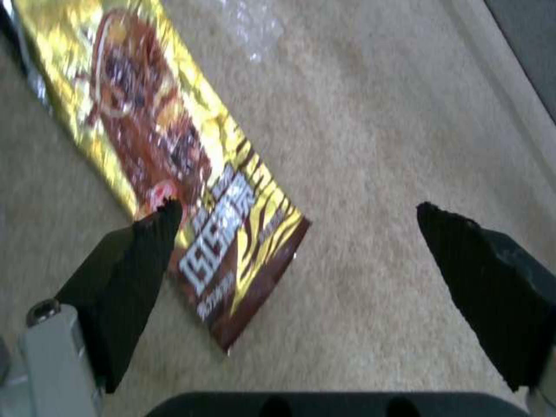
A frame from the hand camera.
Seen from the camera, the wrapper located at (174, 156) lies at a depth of 154 millimetres.
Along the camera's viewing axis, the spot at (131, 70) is 154 millimetres out.
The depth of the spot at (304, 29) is 247 millimetres.
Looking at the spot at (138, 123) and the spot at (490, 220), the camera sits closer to the spot at (138, 123).
